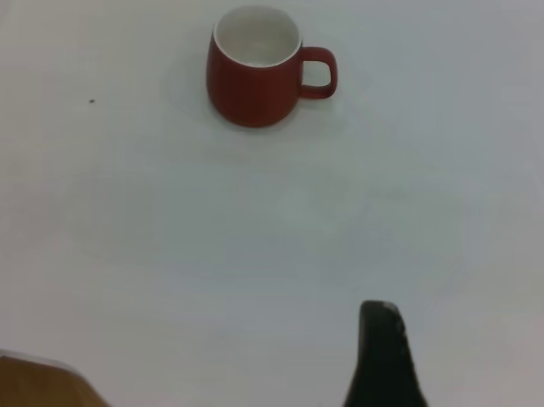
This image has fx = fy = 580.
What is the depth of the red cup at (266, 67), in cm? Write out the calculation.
Actual size ≈ 11.1 cm
Edges: (238, 8), (289, 113)
Apparent size = √((289 - 238)² + (113 - 8)²) = 117 px
Depth = focal length · actual size / apparent size = 580 · 11.1 / 117 = 55.0 cm
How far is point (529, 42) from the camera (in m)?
0.663
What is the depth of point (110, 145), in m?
0.552
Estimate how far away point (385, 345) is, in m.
0.104
